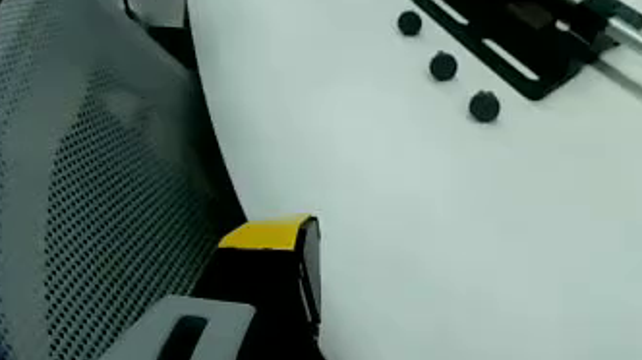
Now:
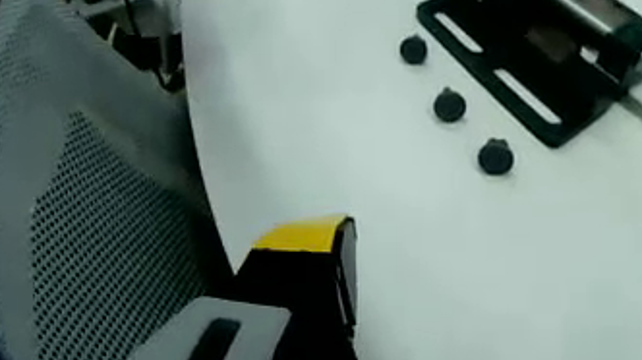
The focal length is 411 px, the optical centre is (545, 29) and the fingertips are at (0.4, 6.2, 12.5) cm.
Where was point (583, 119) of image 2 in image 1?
[559, 77]
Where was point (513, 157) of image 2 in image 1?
[499, 106]
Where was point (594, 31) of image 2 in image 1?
[567, 3]
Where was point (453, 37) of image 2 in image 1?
[444, 13]
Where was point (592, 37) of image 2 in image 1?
[565, 9]
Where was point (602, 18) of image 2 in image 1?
out of view
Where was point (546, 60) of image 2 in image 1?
[526, 27]
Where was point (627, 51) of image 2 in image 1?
[596, 17]
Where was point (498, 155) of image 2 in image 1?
[487, 103]
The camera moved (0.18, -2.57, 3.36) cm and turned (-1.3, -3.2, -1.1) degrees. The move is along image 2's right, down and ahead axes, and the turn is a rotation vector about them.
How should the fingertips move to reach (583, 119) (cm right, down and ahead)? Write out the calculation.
In image 1: (559, 77)
Lens distortion: small
With the camera's turn undone = (559, 77) rotated by (1.3, 3.2, 1.1) degrees = (581, 68)
Shift in y = 68 - 119 = -51 px
Pixels from centre = 68 - 29 = 39 px
Depth = (focal length * move down - pixels from centre * move ahead) / shift = (411 * (-2.57) - 39 * 3.36) / (-51) = (-1056.27 - 131.04) / (-51) = -1187.31 / (-51) = 23.3 cm
Right of the camera = (x - centre x) * depth / focal length = (583 - 545) * 23.3 / 411 = 2.2 cm
Down from the camera = (y - centre y) * depth / focal length = (119 - 29) * 23.3 / 411 = 5.1 cm
Offset = (right, down, depth) - fingertips = (2.2, 5.1, 23.3) - (0.4, 6.2, 12.5) = (1.8, -1.1, 10.8) cm
If I closed now, would that point be between the fingertips? no
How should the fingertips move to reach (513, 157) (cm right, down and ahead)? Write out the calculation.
In image 1: (499, 106)
Lens distortion: small
With the camera's turn undone = (499, 106) rotated by (1.3, 3.2, 1.1) degrees = (521, 95)
Shift in y = 95 - 157 = -62 px
Pixels from centre = 95 - 29 = 66 px
Depth = (focal length * move down - pixels from centre * move ahead) / shift = (411 * (-2.57) - 66 * 3.36) / (-62) = (-1056.27 - 221.76) / (-62) = -1278.03 / (-62) = 20.6 cm
Right of the camera: about -1.7 cm
Down from the camera: about 6.6 cm
Offset = (right, down, depth) - fingertips = (-1.7, 6.6, 20.6) - (0.4, 6.2, 12.5) = (-2.1, 0.4, 8.1) cm
If I closed now, would that point be between the fingertips? no
